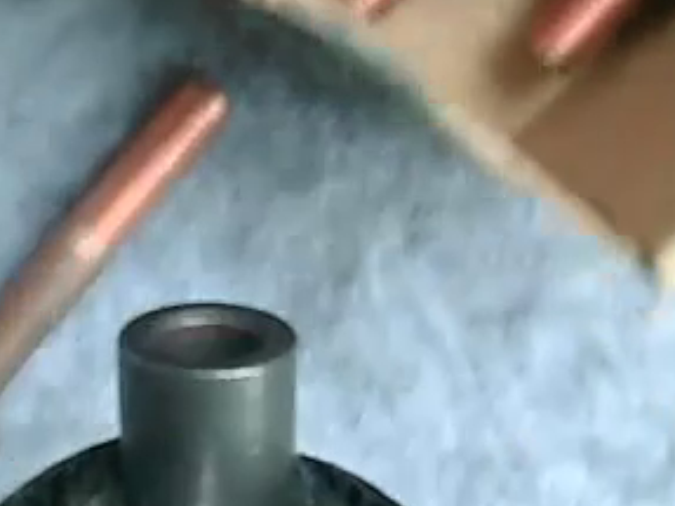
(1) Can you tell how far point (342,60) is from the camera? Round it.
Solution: 15 centimeters
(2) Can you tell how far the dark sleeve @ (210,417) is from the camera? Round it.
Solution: 10 centimeters
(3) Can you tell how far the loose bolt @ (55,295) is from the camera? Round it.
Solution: 15 centimeters
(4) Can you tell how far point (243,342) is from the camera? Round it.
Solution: 11 centimeters
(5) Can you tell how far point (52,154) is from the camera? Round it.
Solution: 15 centimeters
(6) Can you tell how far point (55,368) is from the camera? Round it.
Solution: 16 centimeters
